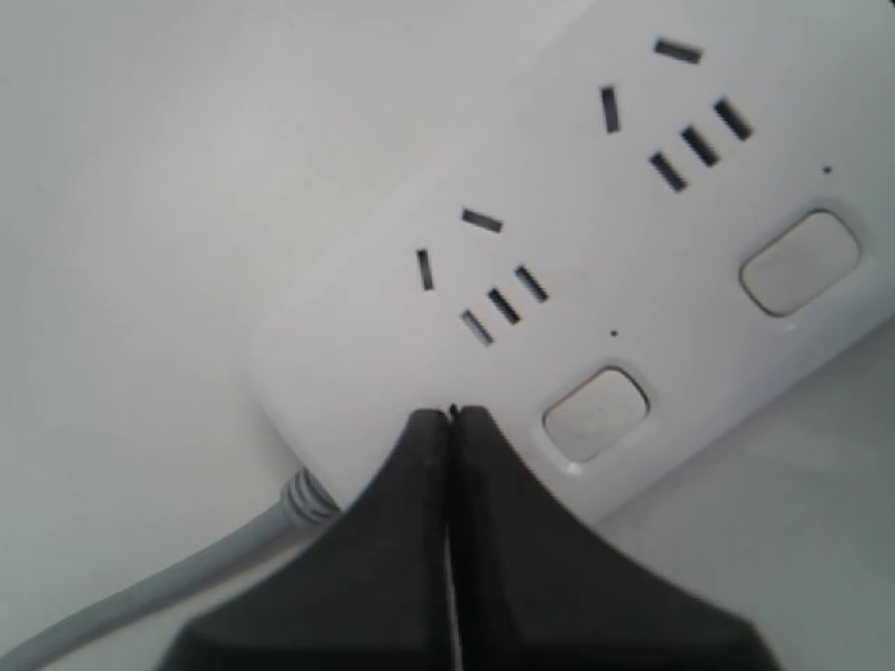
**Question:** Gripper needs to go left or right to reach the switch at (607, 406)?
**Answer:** right

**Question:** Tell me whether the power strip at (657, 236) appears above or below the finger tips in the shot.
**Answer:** above

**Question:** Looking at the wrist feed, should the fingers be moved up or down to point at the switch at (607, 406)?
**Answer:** up

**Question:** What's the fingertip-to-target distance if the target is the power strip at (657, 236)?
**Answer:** approx. 54 millimeters

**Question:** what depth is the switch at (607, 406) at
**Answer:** approx. 116 millimeters

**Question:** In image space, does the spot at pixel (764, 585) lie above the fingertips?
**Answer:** no

